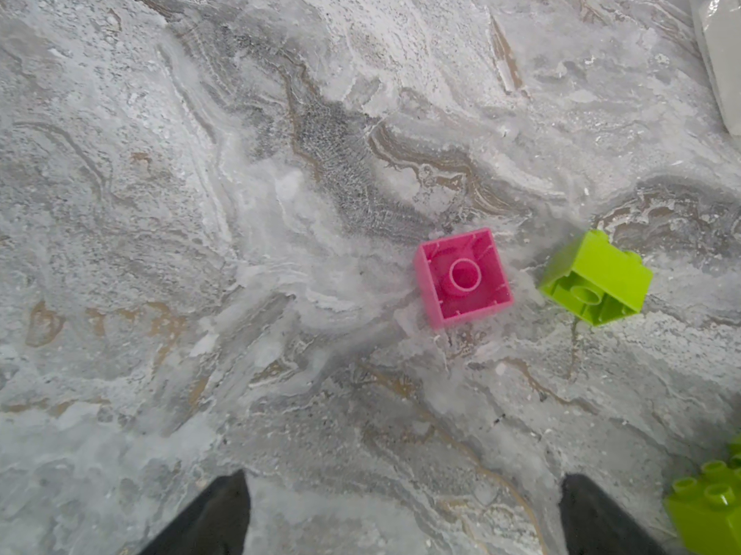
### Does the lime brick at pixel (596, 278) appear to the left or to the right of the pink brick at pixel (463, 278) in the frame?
right

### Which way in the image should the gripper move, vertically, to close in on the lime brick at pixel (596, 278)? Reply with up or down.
up

